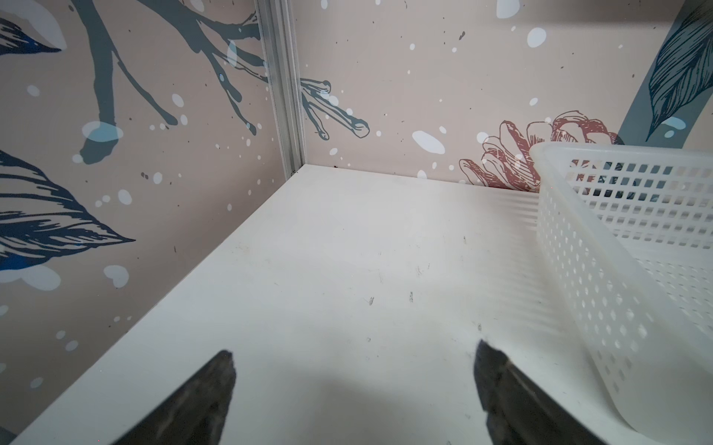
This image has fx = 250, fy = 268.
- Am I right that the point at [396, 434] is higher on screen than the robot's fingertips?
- No
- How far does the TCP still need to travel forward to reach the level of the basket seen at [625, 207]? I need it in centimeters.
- About 19.4 cm
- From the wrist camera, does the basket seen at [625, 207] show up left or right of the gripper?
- Right
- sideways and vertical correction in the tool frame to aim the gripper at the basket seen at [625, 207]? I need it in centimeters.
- 30.6 cm to the right / 3.0 cm down
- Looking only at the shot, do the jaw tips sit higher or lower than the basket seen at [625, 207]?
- Lower
